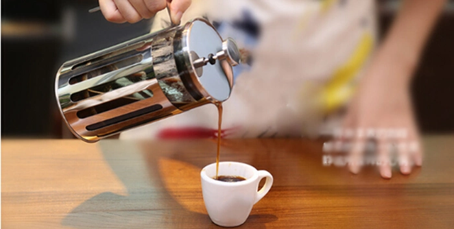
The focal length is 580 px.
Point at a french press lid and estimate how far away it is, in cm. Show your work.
Location: (207, 60)
Edge pixels: (194, 19), (220, 100)
Size in pixels = sqrt((220 - 194)^2 + (100 - 19)^2) = 85 px
Real size ≈ 9.0 cm
Depth = focal length * real size / size in pixels = 580 * 9.0 / 85 = 61.4 cm
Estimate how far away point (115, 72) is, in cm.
62.7
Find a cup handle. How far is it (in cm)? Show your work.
Location: (265, 185)
Edge pixels: (255, 204), (267, 171)
Size in pixels = sqrt((267 - 255)^2 + (204 - 171)^2) = 35 px
Real size ≈ 4.0 cm
Depth = focal length * real size / size in pixels = 580 * 4.0 / 35 = 66.3 cm
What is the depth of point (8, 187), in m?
0.73
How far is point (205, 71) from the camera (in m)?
0.61
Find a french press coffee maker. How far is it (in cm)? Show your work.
Location: (146, 79)
Edge pixels: (59, 108), (238, 50)
Size in pixels = sqrt((238 - 59)^2 + (108 - 50)^2) = 188 px
Real size ≈ 20.1 cm
Depth = focal length * real size / size in pixels = 580 * 20.1 / 188 = 62.0 cm
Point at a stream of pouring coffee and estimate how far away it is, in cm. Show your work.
Location: (218, 133)
Edge pixels: (216, 179), (220, 102)
Size in pixels = sqrt((220 - 216)^2 + (179 - 102)^2) = 77 px
Real size ≈ 8.7 cm
Depth = focal length * real size / size in pixels = 580 * 8.7 / 77 = 65.5 cm
